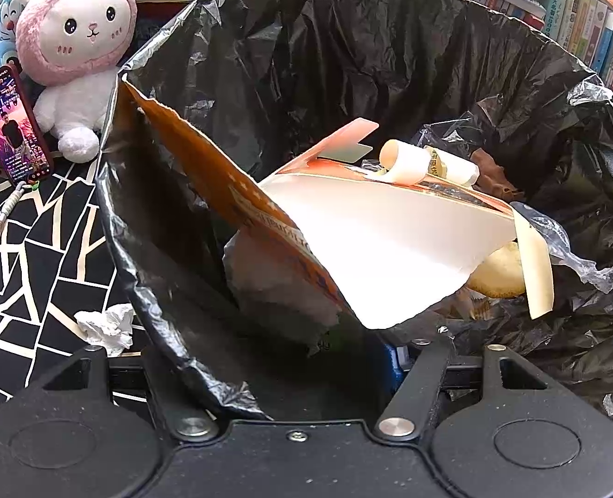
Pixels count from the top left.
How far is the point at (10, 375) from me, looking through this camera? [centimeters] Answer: Depth: 24.3 centimeters.
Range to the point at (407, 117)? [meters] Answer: It's roughly 0.268 meters from the lens.
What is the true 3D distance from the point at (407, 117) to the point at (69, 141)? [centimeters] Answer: That's roughly 37.9 centimeters.
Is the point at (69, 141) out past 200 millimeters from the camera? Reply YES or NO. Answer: YES
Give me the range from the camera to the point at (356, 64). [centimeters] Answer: About 24.8 centimeters from the camera.
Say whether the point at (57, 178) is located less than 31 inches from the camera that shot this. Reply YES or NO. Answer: YES
